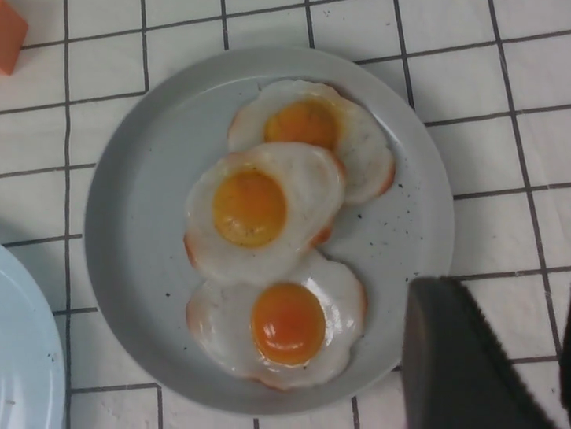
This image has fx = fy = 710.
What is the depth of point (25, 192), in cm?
40.4
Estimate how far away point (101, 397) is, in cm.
36.5
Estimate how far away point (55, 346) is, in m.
0.369
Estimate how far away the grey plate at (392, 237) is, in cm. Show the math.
Real size: about 18.7 cm
Edge pixels: (176, 392), (355, 65)
Size in the image = sqrt((355 - 176)^2 + (392 - 65)^2) = 373 px
Depth = focal length * real size / size in the image = 710 * 18.7 / 373 = 35.6 cm
